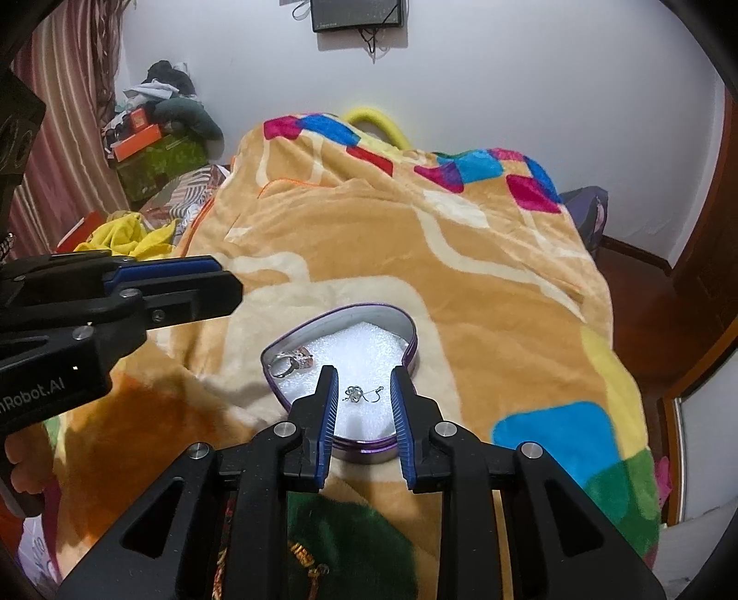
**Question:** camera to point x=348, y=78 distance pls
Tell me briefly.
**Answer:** Point x=348, y=78 has a depth from the camera of 101.6 centimeters.

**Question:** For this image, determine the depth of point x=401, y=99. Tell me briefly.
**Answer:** The camera is separated from point x=401, y=99 by 104.4 centimeters.

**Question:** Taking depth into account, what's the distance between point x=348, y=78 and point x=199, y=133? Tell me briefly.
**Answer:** The Euclidean distance from point x=348, y=78 to point x=199, y=133 measures 91.8 centimeters.

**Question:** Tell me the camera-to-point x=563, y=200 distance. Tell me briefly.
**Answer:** The distance from the camera to point x=563, y=200 is 100.8 centimeters.

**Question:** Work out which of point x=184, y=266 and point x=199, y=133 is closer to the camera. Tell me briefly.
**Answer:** Depth-wise, of point x=184, y=266 and point x=199, y=133, the nearer is point x=184, y=266.

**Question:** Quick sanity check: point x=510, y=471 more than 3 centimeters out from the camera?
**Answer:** yep

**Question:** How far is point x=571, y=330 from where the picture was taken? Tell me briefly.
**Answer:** Point x=571, y=330 sits 19.5 centimeters from the camera.

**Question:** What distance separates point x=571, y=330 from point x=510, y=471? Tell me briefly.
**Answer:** distance from point x=571, y=330 to point x=510, y=471 is roughly 19.7 centimeters

